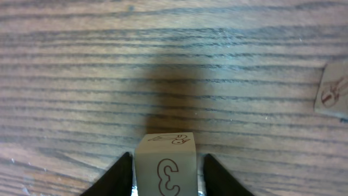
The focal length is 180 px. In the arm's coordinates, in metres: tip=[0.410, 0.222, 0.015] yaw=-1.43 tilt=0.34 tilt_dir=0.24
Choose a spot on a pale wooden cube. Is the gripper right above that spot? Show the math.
Pale wooden cube: at (165, 173)
Spot straight below the gripper: (171, 162)
Offset right in the image ≈ -0.003 m
Offset up in the image ≈ 0.002 m
Image right, in the arm's axes = (cos(yaw), sin(yaw)) = (cos(-1.43), sin(-1.43)) = (0.140, -0.990)
Image up, in the arm's axes = (-sin(yaw), cos(yaw)) = (0.990, 0.140)
Move = offset right * image right + offset up * image up = -0.003 * (0.140, -0.990) + 0.002 * (0.990, 0.140) = (0.002, 0.003) m
New position = tip + move = (0.410, 0.222) + (0.002, 0.003) = (0.412, 0.225) m
Length of the move = sqrt(0.002^2 + 0.003^2) = 0.004 m
Lined up (within 0.02 m)? 0.004 < 0.02, so yes
